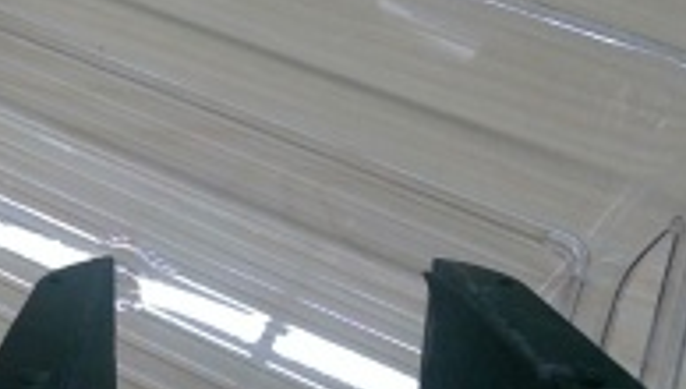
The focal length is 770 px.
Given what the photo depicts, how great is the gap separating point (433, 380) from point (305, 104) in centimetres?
18.8

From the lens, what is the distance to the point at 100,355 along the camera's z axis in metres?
0.083

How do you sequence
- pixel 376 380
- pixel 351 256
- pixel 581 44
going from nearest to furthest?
1. pixel 376 380
2. pixel 351 256
3. pixel 581 44

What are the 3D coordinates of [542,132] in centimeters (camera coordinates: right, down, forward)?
(6.7, -2.1, 28.6)

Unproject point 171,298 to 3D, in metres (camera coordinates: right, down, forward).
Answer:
(-0.052, 0.031, 0.226)

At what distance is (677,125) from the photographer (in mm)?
297

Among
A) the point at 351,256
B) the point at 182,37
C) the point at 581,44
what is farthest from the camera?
the point at 581,44

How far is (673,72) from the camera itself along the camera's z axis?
0.312m

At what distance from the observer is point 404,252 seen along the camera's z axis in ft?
0.816

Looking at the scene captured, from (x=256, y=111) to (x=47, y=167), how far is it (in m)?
0.075

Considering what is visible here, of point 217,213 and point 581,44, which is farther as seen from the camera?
point 581,44

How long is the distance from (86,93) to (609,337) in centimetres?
18.8

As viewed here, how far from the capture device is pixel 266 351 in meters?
0.221

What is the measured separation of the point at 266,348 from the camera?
222 mm

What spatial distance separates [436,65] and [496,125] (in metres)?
0.033

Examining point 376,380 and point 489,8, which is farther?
point 489,8

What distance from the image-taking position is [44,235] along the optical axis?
0.232 m

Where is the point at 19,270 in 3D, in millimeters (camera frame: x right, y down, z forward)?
(-100, 23, 224)

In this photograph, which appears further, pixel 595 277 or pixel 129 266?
pixel 595 277

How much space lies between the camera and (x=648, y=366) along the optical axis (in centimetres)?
23.8

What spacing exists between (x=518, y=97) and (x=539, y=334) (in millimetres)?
219

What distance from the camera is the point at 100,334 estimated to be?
0.276 ft

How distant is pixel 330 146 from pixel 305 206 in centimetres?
2.7
